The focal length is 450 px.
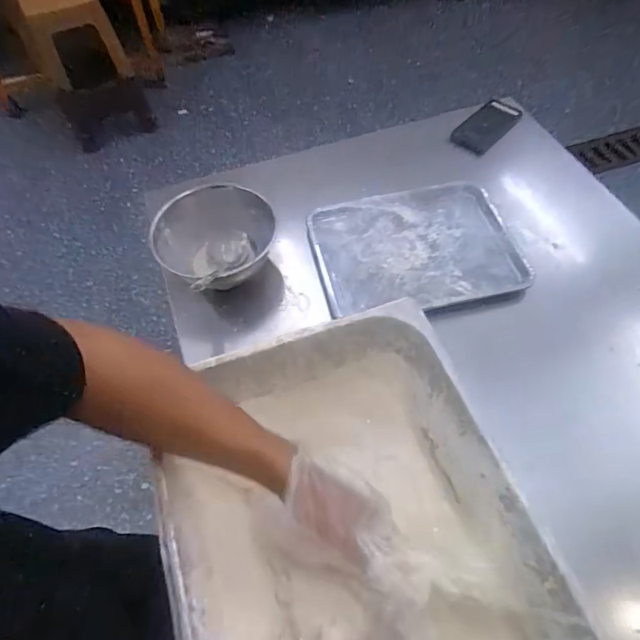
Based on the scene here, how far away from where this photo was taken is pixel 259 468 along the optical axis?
401 millimetres

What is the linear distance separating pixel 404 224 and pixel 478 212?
0.127 meters

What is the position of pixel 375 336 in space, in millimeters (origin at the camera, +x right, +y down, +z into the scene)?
(65, 19, 531)

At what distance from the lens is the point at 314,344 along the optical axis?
53.4cm

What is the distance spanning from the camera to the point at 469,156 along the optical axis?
3.112 feet

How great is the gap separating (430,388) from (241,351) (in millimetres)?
226

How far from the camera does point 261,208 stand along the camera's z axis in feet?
2.412

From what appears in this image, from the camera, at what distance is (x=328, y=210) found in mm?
772

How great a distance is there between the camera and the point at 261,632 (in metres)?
0.484

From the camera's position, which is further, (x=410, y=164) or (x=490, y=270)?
(x=410, y=164)

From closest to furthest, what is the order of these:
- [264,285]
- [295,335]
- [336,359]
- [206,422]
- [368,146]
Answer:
[206,422]
[295,335]
[336,359]
[264,285]
[368,146]

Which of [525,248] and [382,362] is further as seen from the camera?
[525,248]

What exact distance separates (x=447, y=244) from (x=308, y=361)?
13.13 inches

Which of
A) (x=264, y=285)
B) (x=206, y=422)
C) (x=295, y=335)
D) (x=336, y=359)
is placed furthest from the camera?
(x=264, y=285)

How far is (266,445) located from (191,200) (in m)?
0.468

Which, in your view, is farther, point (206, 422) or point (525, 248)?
point (525, 248)

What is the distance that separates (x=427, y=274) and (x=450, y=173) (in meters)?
0.359

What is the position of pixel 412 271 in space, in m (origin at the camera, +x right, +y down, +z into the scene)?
(0.145, -0.077, 0.705)

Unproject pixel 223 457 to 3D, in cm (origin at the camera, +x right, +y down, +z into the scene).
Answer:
(-8.7, 12.4, 40.5)

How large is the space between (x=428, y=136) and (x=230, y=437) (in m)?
0.822

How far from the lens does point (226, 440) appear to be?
39.9cm

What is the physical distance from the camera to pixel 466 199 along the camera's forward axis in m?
0.774

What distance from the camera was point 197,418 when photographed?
39.5 centimetres
